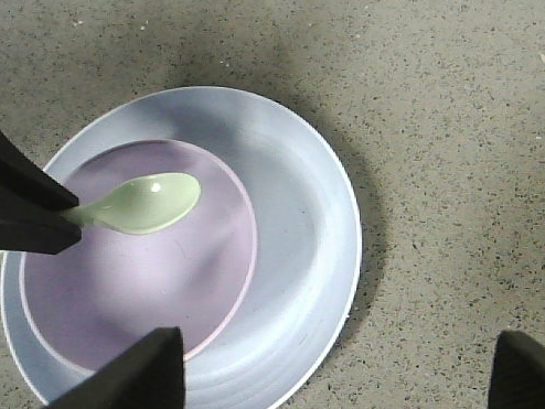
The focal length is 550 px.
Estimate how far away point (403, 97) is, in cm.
37.7
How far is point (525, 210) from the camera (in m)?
0.34
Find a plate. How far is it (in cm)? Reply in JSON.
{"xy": [287, 324], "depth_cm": 32.7}
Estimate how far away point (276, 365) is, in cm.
31.4
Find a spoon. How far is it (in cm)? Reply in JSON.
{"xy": [147, 203], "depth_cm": 28.2}
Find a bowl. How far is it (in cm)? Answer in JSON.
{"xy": [95, 297], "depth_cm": 33.1}
